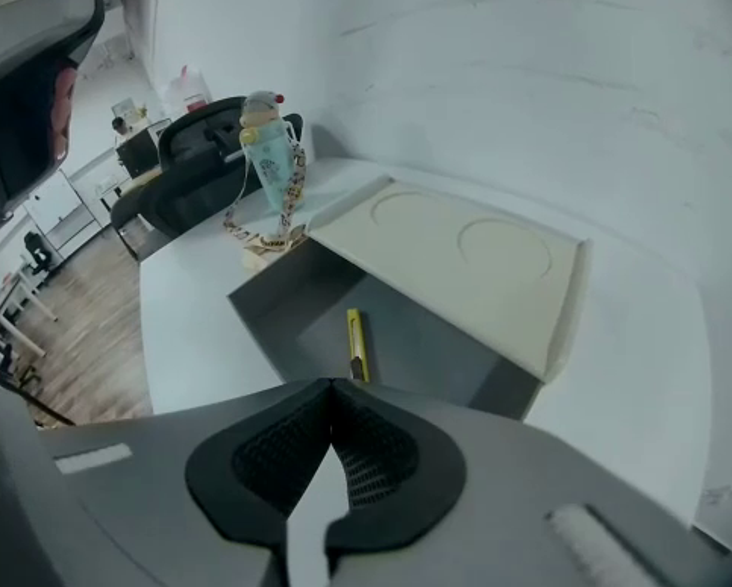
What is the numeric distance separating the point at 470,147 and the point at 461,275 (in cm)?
32.6

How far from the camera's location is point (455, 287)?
0.162m

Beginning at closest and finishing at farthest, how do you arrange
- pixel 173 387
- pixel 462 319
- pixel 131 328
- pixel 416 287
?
pixel 462 319 < pixel 416 287 < pixel 173 387 < pixel 131 328

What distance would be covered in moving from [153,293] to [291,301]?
0.297 meters

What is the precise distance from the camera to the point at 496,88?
249 millimetres

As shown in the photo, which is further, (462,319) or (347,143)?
(347,143)

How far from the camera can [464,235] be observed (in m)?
0.195

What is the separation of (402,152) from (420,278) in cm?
41.6

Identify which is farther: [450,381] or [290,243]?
[290,243]

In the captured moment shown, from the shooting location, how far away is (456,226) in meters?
0.204

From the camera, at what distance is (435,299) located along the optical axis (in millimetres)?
158

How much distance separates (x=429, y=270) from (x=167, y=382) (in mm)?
304

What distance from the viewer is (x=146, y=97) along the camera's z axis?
226.2 cm

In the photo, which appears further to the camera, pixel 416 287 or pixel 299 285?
pixel 299 285

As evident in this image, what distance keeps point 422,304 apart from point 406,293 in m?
0.014

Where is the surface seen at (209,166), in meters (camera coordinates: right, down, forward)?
(-0.347, -0.285, 0.388)

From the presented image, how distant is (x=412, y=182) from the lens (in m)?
0.424

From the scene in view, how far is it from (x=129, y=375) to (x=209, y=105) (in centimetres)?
169.1

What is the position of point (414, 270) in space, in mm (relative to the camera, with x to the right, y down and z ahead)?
(38, -17, 177)

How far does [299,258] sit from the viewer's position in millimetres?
235

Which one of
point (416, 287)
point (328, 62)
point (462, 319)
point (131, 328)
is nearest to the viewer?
point (462, 319)

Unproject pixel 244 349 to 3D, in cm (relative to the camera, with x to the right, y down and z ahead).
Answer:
(-13.1, 6.5, 22.5)

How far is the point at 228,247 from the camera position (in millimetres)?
361
